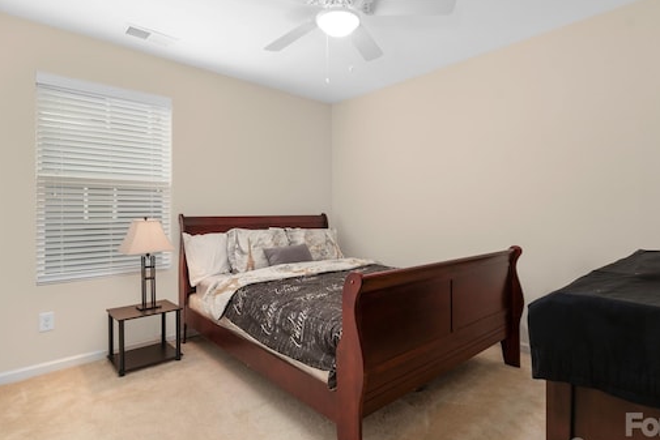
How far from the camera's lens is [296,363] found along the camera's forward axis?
2.07 metres

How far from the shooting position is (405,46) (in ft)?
9.93

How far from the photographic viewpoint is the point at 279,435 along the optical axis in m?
2.03

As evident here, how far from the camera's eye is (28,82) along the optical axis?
107 inches

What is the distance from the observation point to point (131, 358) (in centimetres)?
297

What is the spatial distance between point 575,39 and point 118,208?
376 cm

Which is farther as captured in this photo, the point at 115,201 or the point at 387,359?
the point at 115,201

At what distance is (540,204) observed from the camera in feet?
9.53

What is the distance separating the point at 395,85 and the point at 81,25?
108 inches

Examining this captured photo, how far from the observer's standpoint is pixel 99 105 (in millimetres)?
3042

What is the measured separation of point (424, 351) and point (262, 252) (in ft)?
6.18

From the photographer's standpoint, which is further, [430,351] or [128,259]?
[128,259]

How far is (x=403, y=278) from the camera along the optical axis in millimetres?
1871

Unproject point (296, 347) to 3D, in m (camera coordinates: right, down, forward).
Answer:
(-0.18, 0.68, 2.05)

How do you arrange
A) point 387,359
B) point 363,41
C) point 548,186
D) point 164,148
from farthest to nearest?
point 164,148
point 548,186
point 363,41
point 387,359

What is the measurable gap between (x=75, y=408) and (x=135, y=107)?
2.25m

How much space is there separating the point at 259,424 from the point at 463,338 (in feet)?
4.23

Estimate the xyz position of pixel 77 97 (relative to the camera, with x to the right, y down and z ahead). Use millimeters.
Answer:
(-1936, -947, 2947)

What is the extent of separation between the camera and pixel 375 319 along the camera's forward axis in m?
1.78

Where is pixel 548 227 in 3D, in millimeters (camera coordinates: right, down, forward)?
(1695, 59, 2874)

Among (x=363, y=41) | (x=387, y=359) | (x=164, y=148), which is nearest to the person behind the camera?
(x=387, y=359)

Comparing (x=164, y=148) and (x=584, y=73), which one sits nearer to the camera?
(x=584, y=73)

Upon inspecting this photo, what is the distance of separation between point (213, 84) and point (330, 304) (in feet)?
8.40
